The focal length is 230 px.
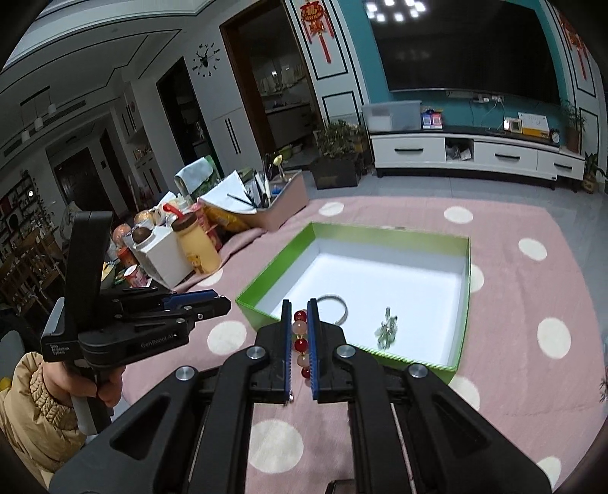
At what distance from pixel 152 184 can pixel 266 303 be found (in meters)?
4.27

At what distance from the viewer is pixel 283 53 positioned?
9.956 ft

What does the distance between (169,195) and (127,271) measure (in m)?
0.34

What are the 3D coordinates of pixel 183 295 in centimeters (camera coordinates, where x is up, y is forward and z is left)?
(-4.8, 20.6, 11.5)

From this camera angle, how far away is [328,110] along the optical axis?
6.359 ft

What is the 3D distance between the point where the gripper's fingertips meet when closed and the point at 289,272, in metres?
0.26

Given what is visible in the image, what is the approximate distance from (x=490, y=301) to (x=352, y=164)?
1648mm

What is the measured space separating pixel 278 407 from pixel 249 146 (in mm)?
2903

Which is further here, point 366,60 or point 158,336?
point 366,60

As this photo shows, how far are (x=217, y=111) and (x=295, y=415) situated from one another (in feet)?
10.50

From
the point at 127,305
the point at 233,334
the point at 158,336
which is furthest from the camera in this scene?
the point at 233,334

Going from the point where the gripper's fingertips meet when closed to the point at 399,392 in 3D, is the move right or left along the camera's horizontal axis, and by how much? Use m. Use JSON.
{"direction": "right", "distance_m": 0.031}

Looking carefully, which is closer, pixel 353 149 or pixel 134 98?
pixel 353 149

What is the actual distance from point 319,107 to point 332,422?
233.3cm

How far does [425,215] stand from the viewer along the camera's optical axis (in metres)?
0.47

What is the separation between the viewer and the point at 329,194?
182.2cm

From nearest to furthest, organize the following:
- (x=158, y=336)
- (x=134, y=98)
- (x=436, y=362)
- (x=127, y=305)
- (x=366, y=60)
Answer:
(x=158, y=336), (x=127, y=305), (x=436, y=362), (x=366, y=60), (x=134, y=98)

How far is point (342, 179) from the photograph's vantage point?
1.83 meters

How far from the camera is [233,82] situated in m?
2.16

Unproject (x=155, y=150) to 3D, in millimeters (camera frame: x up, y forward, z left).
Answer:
(1526, 2975, 2302)

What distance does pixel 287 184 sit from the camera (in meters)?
0.61

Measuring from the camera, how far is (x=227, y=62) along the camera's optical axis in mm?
1995

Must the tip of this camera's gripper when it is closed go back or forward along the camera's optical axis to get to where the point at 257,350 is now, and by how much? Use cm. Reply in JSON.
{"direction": "back", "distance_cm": 5.2}

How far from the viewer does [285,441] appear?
189mm

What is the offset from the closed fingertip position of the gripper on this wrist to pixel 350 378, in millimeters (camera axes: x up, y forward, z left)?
(-7, -62, -15)

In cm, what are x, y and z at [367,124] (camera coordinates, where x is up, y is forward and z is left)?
(96.3, 161.3, -52.6)

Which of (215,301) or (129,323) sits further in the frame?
(215,301)
